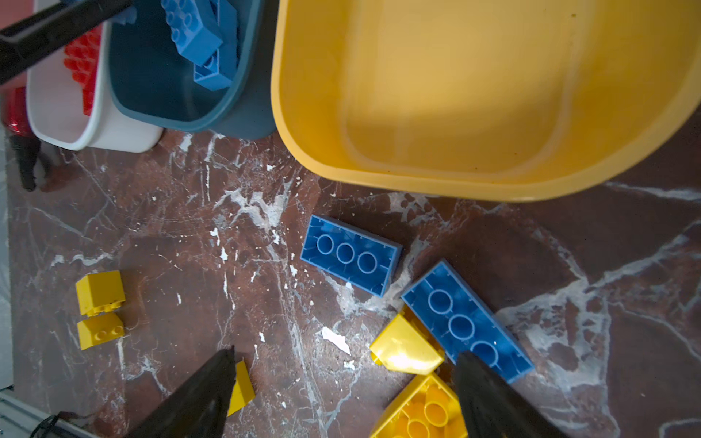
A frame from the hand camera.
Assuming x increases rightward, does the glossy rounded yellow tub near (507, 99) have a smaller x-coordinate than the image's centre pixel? no
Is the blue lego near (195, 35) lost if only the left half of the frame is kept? no
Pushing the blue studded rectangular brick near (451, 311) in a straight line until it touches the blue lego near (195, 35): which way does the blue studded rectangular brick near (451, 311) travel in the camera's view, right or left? left
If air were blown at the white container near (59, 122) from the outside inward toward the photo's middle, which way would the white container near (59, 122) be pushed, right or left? right
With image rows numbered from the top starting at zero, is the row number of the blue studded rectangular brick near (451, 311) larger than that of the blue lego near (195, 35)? yes
